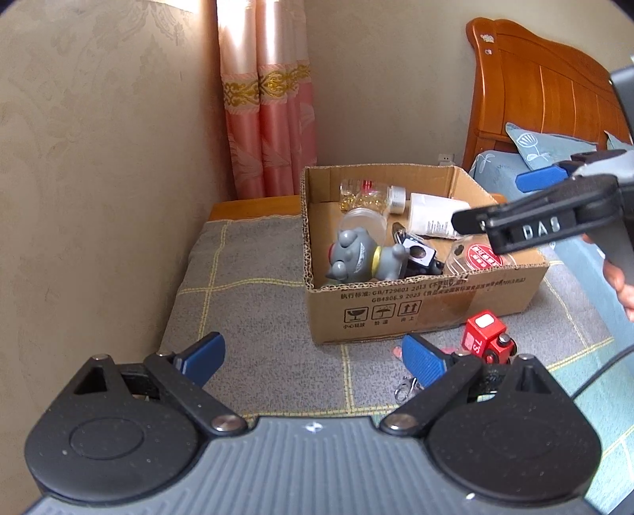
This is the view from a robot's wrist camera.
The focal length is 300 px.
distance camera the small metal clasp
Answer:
Looks like 234 millimetres.
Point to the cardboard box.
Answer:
[428, 307]
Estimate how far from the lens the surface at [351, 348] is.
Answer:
268 millimetres.
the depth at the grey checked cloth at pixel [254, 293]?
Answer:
Maybe 319 millimetres.
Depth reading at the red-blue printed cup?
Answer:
This image doesn't seem to have a red-blue printed cup in it.
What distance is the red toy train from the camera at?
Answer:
It's 212 millimetres away.
